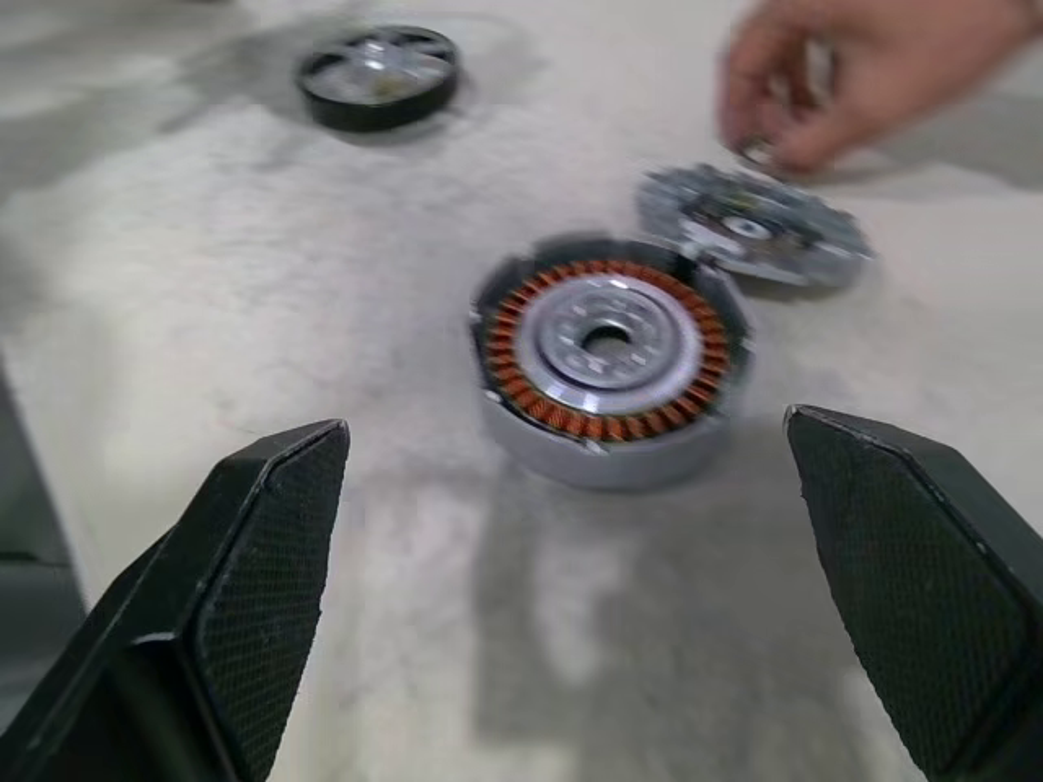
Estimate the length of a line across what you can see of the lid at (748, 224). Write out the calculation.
True size ≈ 8.5 cm
Endpoints: (638, 201), (868, 249)
Size in pixels = √((868 - 638)² + (249 - 201)²) = 235 px
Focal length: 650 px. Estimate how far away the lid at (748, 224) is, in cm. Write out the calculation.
Depth = focal length · true size / size in pixels = 650 · 8.5 / 235 = 23.5 cm
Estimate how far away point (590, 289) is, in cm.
21.5
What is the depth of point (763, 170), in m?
0.287
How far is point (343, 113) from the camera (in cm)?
32.1
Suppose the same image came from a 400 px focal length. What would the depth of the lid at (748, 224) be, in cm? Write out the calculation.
Depth = focal length · true size / size in pixels = 400 · 8.5 / 235 = 14.5 cm
